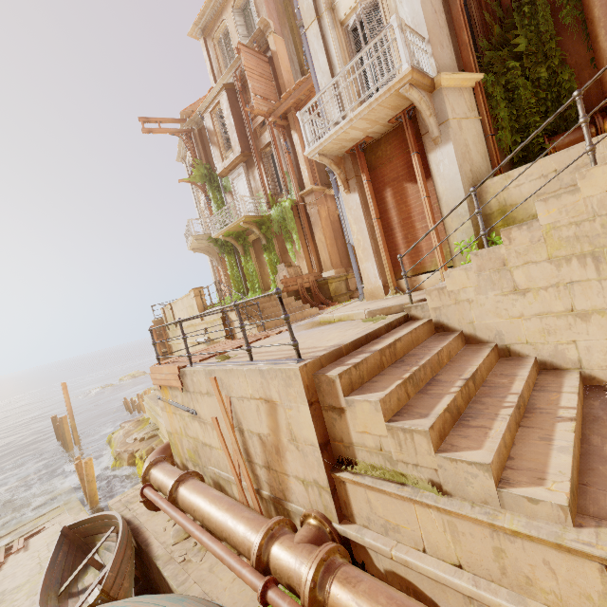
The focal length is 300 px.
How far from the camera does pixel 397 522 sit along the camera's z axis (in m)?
3.26

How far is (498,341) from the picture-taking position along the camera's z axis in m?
4.94

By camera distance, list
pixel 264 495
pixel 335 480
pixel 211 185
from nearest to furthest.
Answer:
pixel 335 480
pixel 264 495
pixel 211 185

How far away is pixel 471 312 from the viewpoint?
16.8 ft

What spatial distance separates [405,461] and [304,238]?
14019 millimetres

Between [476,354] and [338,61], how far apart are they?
29.2 ft

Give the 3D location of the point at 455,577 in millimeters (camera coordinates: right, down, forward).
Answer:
(1403, 2522, 2797)

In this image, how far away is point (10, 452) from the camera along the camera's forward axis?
30.5 metres

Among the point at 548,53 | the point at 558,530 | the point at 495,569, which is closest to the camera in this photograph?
the point at 558,530

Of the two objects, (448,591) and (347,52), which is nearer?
(448,591)

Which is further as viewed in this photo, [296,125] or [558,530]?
[296,125]

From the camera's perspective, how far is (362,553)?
3723mm

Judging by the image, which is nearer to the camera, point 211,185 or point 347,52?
point 347,52

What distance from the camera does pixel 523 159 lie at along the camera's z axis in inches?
285

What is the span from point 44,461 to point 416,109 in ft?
115

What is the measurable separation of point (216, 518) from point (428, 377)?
3.84m

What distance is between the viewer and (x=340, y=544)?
11.6 ft

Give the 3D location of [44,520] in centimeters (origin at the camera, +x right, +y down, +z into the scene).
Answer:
(-1162, 971, 1359)

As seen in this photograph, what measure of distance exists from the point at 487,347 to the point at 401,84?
18.0 ft

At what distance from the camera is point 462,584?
273cm

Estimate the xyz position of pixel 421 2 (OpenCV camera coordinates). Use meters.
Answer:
(2.65, -6.76, 6.81)

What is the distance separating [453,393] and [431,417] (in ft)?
2.07

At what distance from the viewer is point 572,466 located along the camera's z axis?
2623 millimetres
